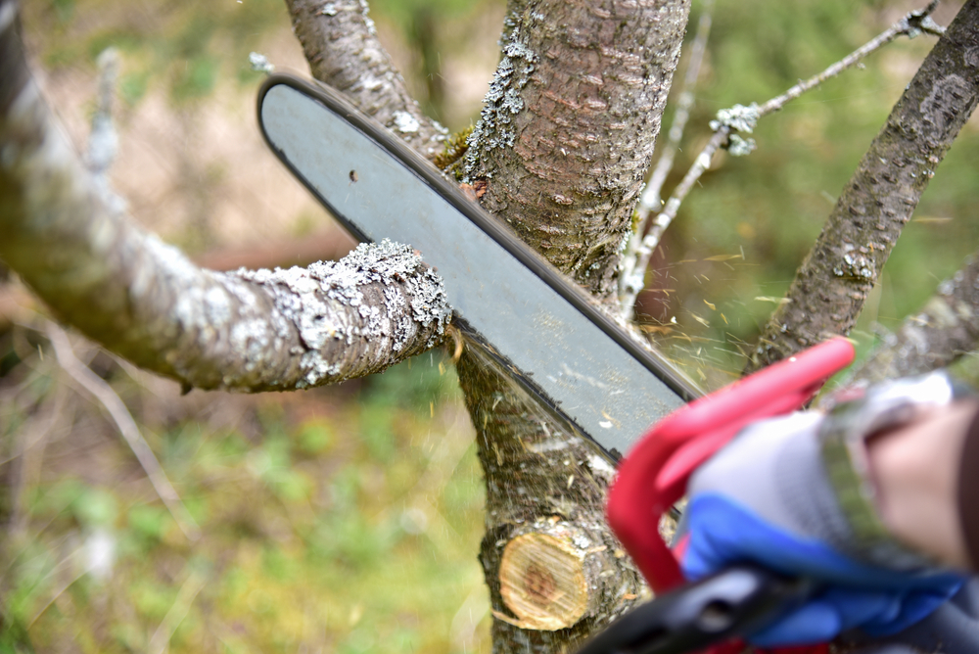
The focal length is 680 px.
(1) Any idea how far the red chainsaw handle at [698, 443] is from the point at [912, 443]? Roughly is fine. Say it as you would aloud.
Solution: four inches
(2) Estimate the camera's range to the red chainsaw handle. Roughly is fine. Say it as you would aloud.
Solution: fourteen inches
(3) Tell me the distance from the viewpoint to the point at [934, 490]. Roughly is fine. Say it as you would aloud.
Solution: eleven inches
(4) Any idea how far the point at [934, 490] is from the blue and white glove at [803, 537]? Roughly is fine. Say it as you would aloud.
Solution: two inches
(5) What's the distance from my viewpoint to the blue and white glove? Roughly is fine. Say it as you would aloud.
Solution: twelve inches
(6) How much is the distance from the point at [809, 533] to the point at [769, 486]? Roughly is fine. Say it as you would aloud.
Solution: one inch
